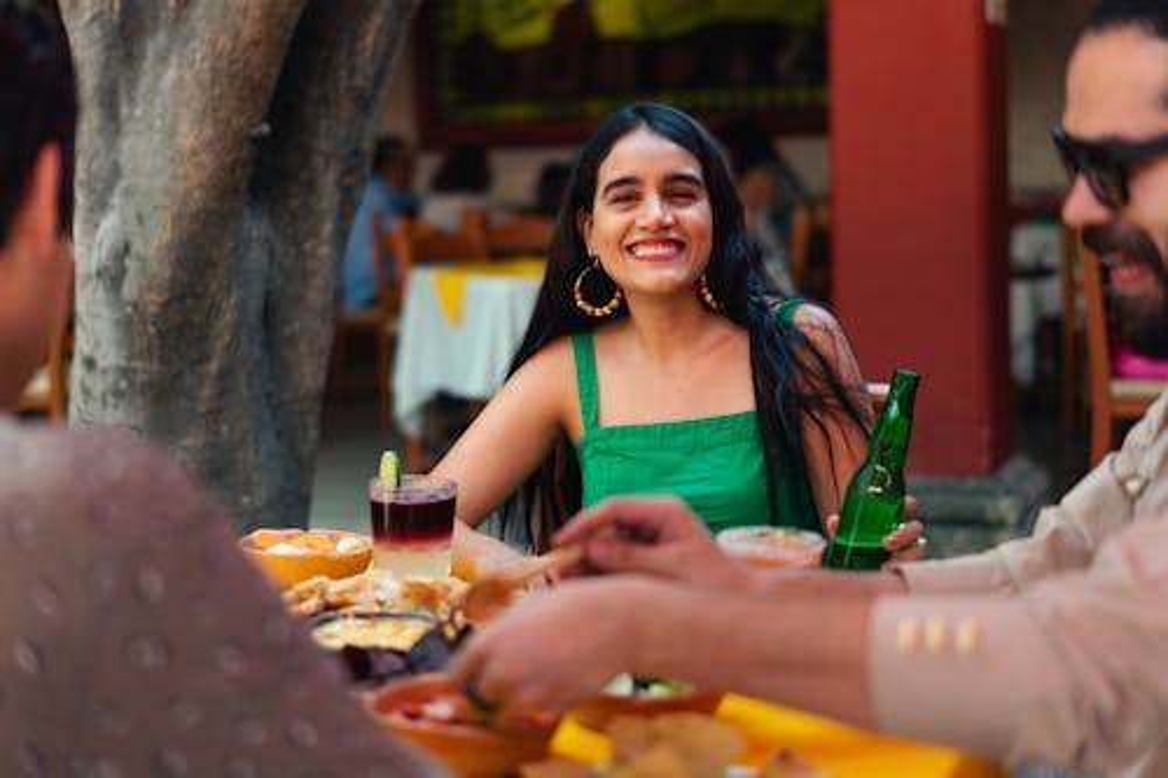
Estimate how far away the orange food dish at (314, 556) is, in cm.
226.6
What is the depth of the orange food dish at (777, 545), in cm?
204.3
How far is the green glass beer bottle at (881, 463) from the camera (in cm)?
229.9
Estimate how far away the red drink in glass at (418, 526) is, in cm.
225.4
